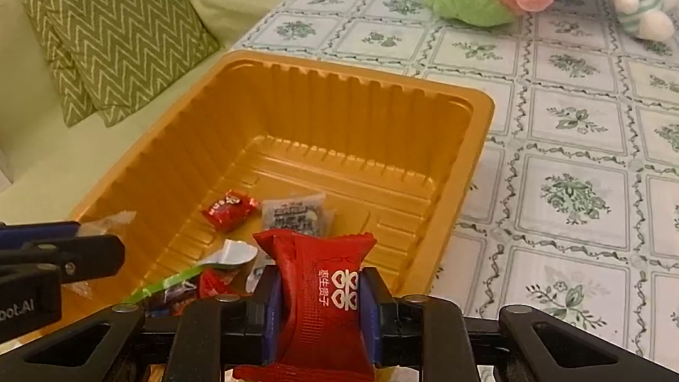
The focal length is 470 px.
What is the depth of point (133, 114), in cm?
106.5
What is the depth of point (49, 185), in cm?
92.4
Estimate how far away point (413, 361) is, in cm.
9.6
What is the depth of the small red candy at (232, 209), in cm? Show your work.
True span ≈ 3.4 cm
Endpoints: (212, 224), (250, 197)
Apparent span = √((250 − 212)² + (224 − 197)²) = 47 px
Depth = focal length × true span / apparent span = 470 × 3.4 / 47 = 34.0 cm
